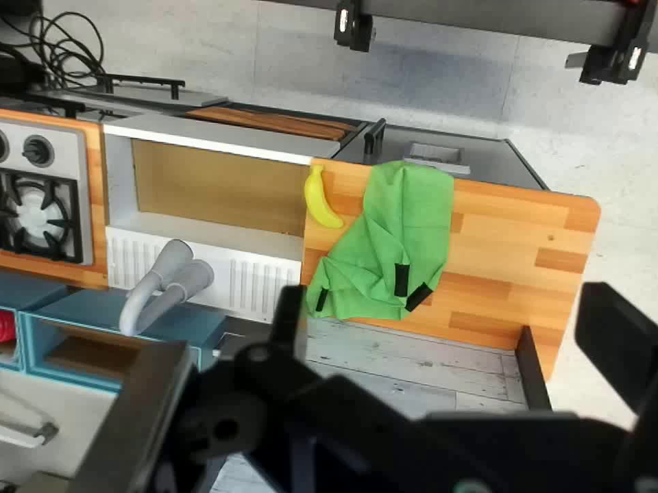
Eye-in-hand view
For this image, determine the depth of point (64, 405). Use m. 1.9
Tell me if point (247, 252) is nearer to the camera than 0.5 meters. no
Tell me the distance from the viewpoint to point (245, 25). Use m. 1.2
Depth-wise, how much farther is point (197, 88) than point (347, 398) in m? 1.2
